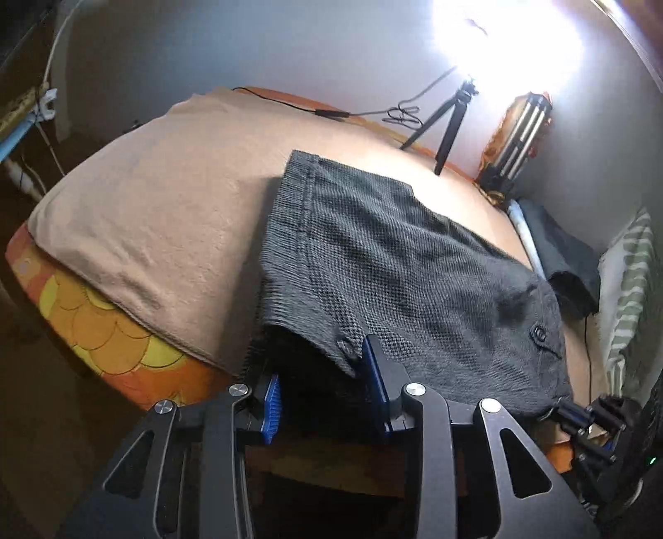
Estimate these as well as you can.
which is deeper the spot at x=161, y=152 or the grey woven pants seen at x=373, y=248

The spot at x=161, y=152

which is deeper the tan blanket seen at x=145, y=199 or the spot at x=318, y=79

The spot at x=318, y=79

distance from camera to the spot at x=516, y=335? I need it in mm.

190 mm

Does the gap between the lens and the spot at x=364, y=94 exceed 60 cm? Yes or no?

No

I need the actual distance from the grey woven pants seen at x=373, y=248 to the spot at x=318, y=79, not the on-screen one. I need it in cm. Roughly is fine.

47 cm

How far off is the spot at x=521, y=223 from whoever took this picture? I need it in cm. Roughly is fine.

40 cm

